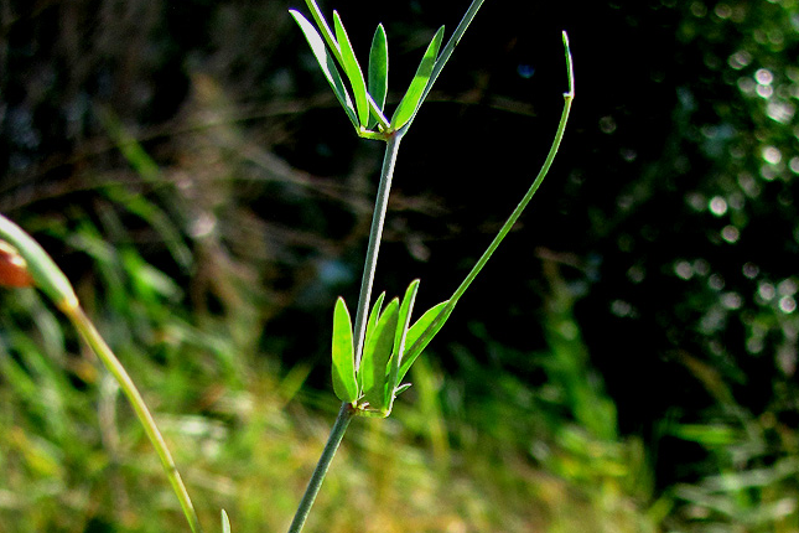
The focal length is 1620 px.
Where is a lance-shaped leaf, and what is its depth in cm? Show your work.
Pixel: (400, 342)
Edge pixels: (387, 407), (413, 280)
Apparent size = √((413 − 387)² + (407 − 280)²) = 130 px
True size ≈ 1.8 cm
Distance = focal length × true size / apparent size = 1620 × 1.8 / 130 = 22.4 cm
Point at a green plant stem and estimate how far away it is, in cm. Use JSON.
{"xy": [161, 453], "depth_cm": 20.8}
